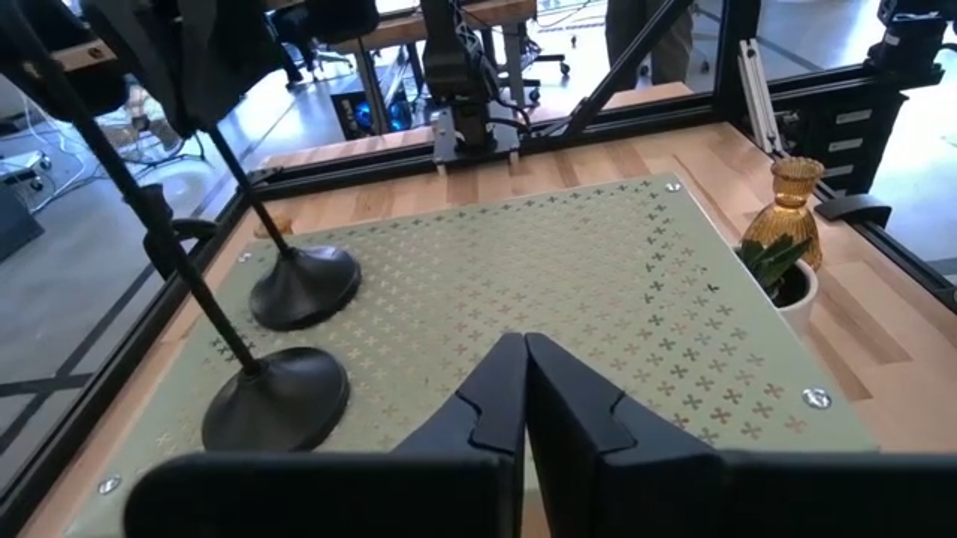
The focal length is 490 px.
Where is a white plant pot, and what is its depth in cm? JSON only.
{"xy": [799, 308], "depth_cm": 31.8}
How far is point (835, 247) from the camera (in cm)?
46.1
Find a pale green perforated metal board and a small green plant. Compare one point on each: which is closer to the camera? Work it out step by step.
Pale green perforated metal board: pixel (600, 266), depth ≈ 27.8 cm
Small green plant: pixel (769, 260), depth ≈ 33.1 cm
Compare the depths: 27.8 < 33.1
Closer: pale green perforated metal board
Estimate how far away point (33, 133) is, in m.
4.054
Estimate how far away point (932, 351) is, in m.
0.355
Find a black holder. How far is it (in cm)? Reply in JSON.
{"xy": [274, 411], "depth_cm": 21.2}
